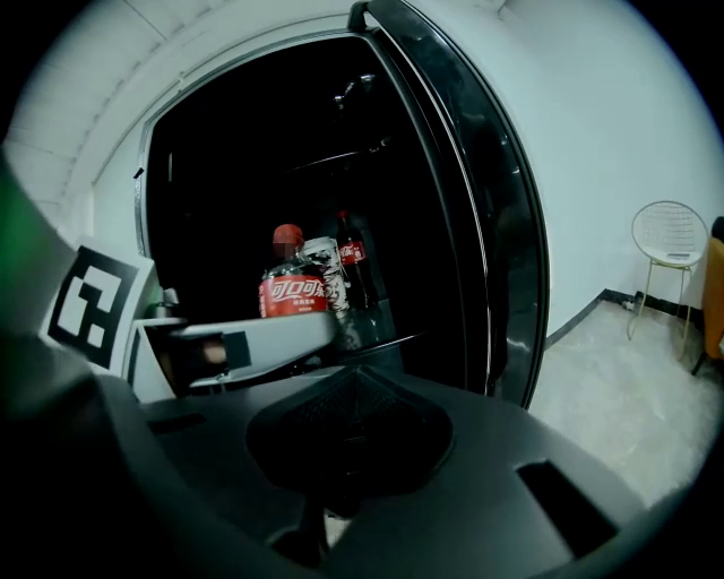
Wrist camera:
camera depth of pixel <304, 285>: 13.1 cm
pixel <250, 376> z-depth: 7.6 cm
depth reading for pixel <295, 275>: 13.0 cm
